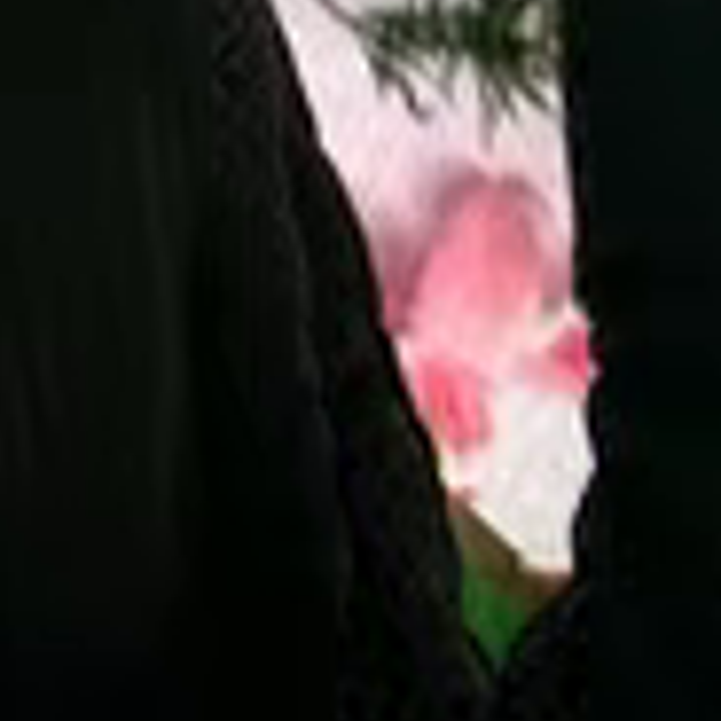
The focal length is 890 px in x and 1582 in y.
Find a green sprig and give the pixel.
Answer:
(481, 27)

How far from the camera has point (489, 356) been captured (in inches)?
9.66

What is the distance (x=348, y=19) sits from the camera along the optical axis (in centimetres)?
17.8

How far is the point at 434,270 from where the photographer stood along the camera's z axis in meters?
0.230

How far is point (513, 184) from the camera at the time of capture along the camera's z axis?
0.216 m

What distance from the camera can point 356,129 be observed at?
0.201m

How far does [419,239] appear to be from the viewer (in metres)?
0.225

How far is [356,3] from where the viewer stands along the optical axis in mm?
175
